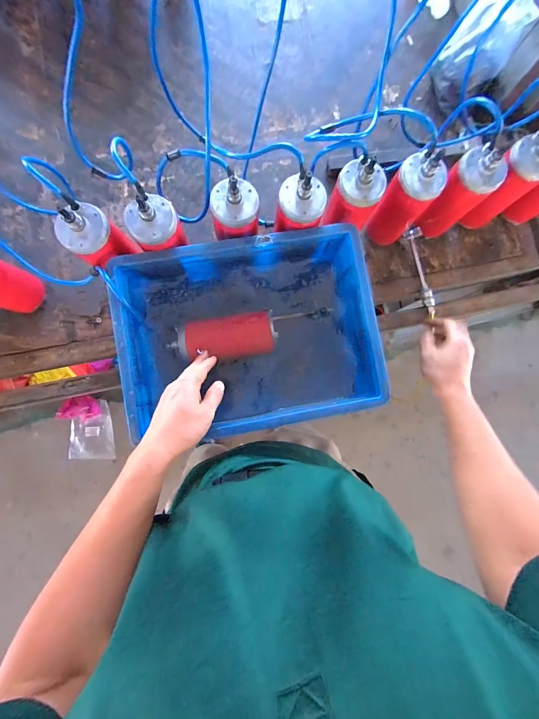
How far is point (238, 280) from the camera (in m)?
0.470
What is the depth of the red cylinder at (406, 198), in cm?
55.4
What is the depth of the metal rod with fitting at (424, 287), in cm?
63.1
